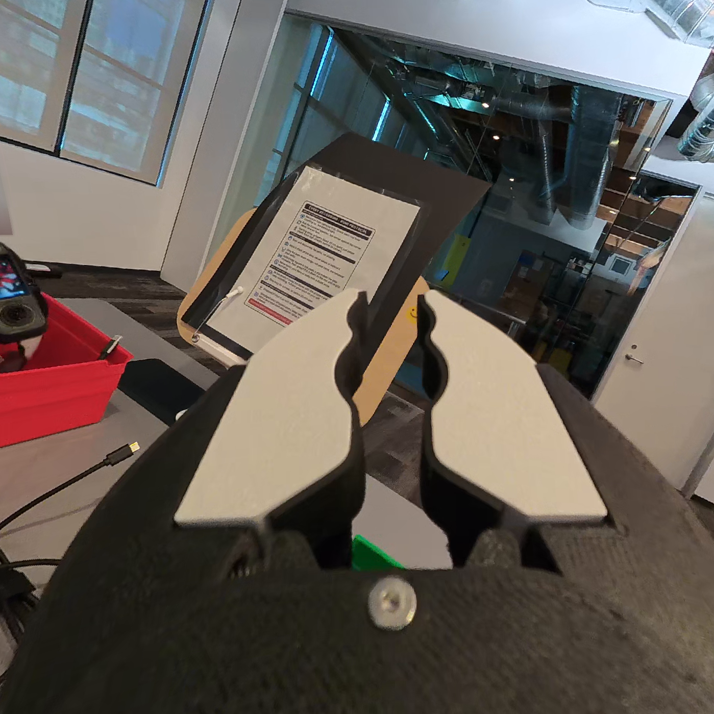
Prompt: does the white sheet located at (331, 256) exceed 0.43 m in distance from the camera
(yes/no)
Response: yes

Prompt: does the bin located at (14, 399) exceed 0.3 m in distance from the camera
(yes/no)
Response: yes

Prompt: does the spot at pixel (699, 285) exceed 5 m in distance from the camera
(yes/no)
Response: no

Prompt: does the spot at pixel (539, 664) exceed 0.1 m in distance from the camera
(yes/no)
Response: no

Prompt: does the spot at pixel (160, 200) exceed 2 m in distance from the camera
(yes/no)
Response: yes

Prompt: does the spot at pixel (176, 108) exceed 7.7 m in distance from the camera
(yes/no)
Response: no

